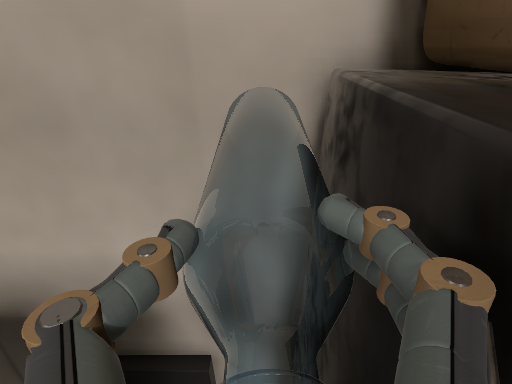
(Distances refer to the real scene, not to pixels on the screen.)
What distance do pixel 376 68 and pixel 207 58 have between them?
0.567 ft

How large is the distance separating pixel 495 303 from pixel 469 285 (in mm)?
32

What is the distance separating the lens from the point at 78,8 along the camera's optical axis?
28.6cm

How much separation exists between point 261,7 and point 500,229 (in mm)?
279

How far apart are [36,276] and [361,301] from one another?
1.549 ft

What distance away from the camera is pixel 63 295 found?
0.08 metres

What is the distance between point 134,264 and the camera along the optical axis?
9.0 centimetres

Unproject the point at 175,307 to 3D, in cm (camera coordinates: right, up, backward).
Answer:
(-12.6, -18.1, -46.5)

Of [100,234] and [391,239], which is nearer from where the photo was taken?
[391,239]

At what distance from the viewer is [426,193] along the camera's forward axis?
122 millimetres

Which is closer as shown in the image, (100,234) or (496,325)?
(496,325)

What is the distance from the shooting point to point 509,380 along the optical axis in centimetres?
7.9

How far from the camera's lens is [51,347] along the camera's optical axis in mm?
64

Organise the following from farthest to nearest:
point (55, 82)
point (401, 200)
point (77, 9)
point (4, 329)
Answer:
point (4, 329), point (55, 82), point (77, 9), point (401, 200)

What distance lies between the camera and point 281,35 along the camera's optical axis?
29.2cm

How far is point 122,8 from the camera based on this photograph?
11.23 inches

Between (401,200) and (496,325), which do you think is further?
(401,200)

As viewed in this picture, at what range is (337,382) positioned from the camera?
0.24 meters

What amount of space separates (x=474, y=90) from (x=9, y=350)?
2.436 ft

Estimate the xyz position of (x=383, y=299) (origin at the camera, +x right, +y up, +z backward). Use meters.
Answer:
(0.044, -0.037, -0.103)

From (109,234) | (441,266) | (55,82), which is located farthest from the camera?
(109,234)

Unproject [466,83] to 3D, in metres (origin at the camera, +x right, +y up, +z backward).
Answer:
(0.141, 0.073, -0.199)

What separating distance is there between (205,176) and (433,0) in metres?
0.28
